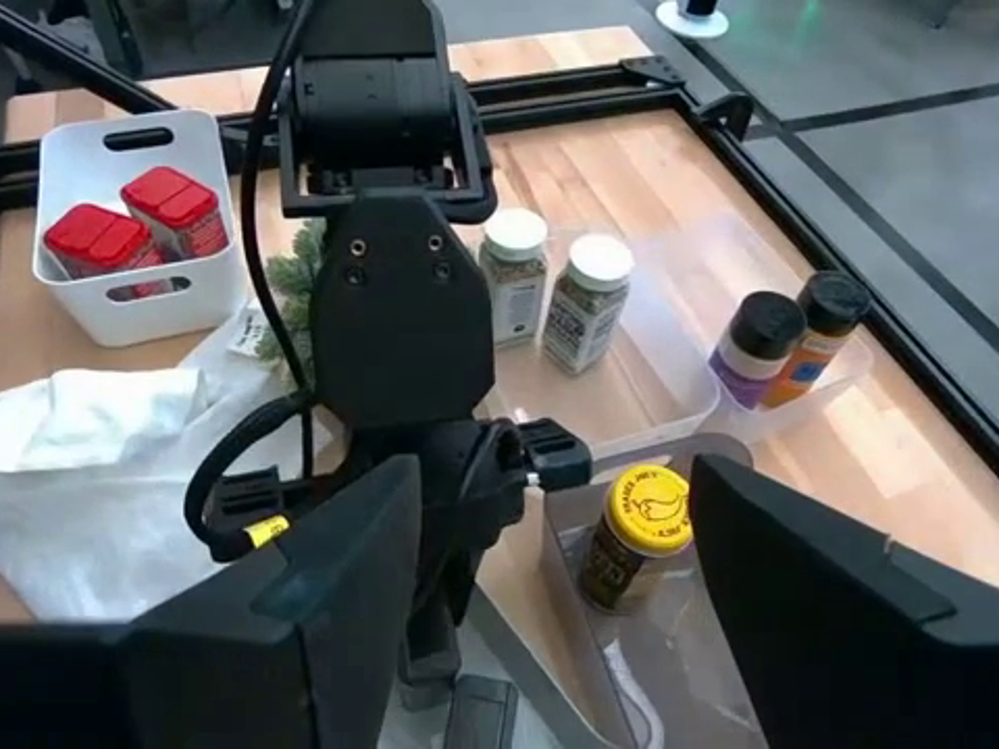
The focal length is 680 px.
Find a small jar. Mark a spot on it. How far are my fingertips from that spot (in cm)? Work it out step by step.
Where the fingertips would meet: pixel (559, 490), depth ~ 10.9 cm
Small jar: pixel (587, 302), depth ~ 48.1 cm
Ahead = object depth - fingertip depth = 48.1 - 10.9 = 37.2 cm
Right of the fingertips ~ 5.6 cm
Down from the fingertips ~ -6.9 cm
Distance = sqrt(ahead**2 + right**2 + down**2) = sqrt(37.2**2 + 5.6**2 + (-6.9)**2) = 38.2 cm
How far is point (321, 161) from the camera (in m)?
0.27
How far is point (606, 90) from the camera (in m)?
0.83
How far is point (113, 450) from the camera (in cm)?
38.8
